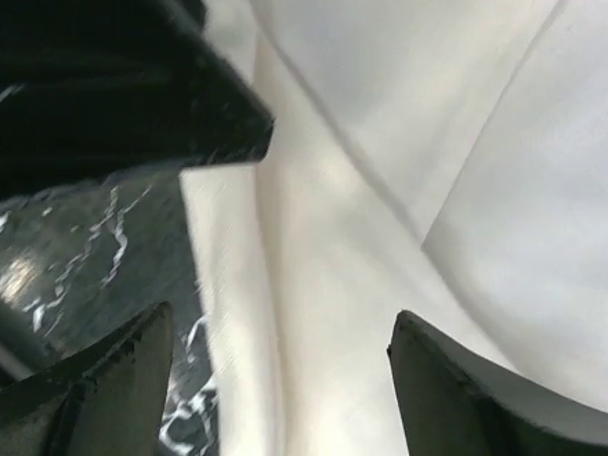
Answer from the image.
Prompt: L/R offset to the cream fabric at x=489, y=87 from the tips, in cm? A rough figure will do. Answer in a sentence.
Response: The lateral shift required before the jaws line up with the cream fabric at x=489, y=87 is 7 centimetres to the right.

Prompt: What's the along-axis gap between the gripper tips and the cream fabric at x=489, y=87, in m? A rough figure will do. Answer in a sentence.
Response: Measured along the approach axis, the fingertips are short of the cream fabric at x=489, y=87 by 0.07 metres.

